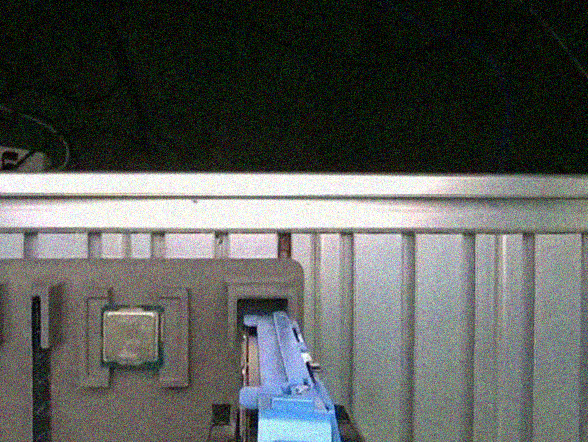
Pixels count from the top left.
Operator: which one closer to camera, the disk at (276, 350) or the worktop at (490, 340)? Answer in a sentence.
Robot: Looking at the disk at (276, 350) and the worktop at (490, 340), the camera sits closer to the disk.
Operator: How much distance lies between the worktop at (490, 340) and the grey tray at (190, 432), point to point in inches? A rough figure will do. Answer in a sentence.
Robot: As the crow flies, the worktop at (490, 340) to the grey tray at (190, 432) is 8 inches.
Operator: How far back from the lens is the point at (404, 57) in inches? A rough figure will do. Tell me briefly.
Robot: The depth at the point at (404, 57) is 47 inches.
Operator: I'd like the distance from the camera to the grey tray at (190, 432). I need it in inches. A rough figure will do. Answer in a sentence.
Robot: The grey tray at (190, 432) lies at roughly 12 inches from the camera.
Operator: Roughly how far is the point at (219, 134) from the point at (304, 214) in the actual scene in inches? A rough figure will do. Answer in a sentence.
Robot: The vector from the point at (219, 134) to the point at (304, 214) has a length of 34 inches.
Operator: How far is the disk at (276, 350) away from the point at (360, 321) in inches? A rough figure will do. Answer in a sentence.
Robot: Measured point to point, the disk at (276, 350) and the point at (360, 321) are 6 inches apart.
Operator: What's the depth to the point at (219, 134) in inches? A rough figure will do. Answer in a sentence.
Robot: The estimated depth of the point at (219, 134) from the camera is 46 inches.
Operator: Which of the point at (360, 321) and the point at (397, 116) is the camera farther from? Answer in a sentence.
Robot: Between the point at (360, 321) and the point at (397, 116), the greater distance from the camera belongs to the point at (397, 116).
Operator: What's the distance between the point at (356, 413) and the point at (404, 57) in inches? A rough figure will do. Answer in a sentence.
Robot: distance from the point at (356, 413) to the point at (404, 57) is roughly 40 inches
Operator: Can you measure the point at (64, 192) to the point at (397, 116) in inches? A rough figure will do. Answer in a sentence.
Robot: The point at (64, 192) and the point at (397, 116) sit about 39 inches from each other.
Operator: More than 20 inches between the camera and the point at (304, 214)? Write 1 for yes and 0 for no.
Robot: 0
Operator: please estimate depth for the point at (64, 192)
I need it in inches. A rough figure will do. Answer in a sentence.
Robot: The camera is separated from the point at (64, 192) by 12 inches.
